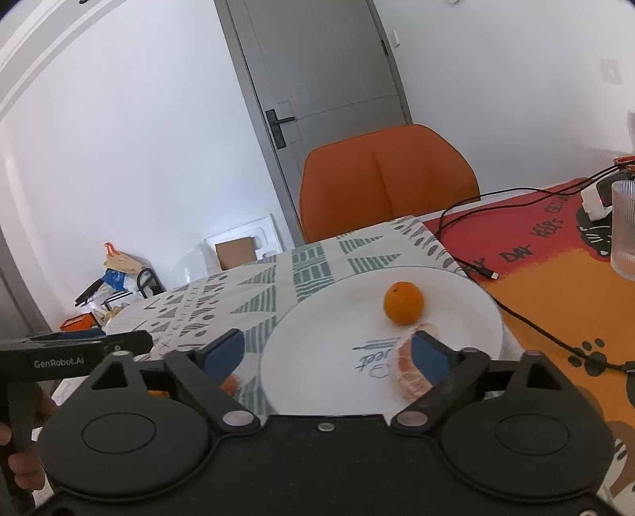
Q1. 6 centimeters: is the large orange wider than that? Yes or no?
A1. no

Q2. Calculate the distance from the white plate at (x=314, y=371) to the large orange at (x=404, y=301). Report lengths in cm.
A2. 10.5

